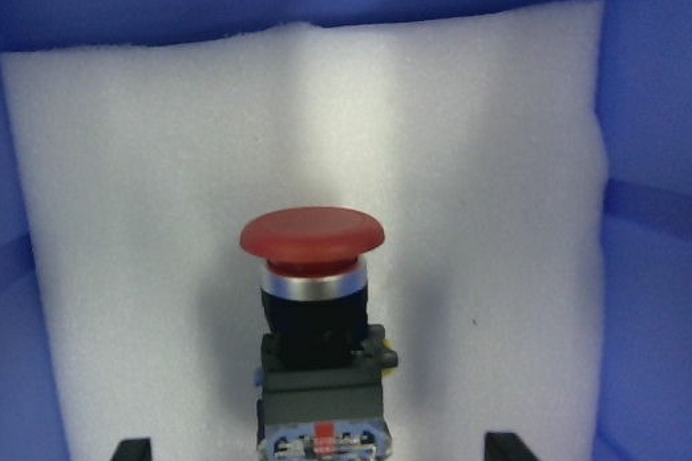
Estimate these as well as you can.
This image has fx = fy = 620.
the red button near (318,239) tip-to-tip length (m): 0.041
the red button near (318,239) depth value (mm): 167
